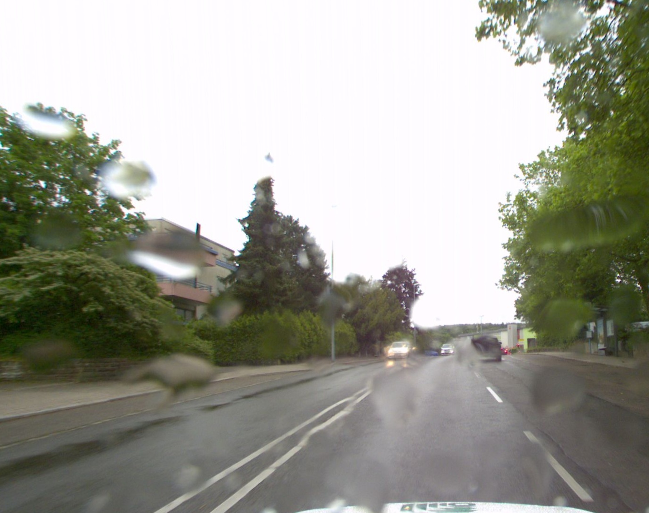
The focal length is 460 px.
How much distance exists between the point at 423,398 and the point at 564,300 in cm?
2829

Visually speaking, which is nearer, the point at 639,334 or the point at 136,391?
the point at 136,391

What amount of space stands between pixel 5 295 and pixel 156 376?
5.45m

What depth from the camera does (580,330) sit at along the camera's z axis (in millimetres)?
33126

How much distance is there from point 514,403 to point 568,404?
1.20m

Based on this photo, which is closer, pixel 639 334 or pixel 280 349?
pixel 639 334

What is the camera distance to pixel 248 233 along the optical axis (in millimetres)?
30848

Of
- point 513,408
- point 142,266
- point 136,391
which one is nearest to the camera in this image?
point 513,408

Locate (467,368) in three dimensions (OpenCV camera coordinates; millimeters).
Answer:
(6107, 4646, 18389)

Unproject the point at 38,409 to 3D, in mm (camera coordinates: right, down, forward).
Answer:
(-5436, 3040, 10242)

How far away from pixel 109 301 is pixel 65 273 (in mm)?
1743

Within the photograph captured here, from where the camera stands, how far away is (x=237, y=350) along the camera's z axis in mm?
27345

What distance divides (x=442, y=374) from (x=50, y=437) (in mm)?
11506

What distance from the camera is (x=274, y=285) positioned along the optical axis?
29848 millimetres

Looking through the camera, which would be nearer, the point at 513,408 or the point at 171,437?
the point at 171,437

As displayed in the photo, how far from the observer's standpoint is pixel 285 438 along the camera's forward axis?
21.6ft

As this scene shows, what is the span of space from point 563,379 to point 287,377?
32.0ft

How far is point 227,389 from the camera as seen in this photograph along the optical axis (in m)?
13.9

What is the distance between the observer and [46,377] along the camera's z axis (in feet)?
54.4

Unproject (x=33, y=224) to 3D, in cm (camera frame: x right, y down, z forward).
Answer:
(-1003, -91, 1987)

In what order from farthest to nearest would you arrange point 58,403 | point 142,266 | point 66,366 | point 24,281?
point 142,266, point 24,281, point 66,366, point 58,403

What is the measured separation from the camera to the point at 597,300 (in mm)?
28330

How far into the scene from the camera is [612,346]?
22.2m
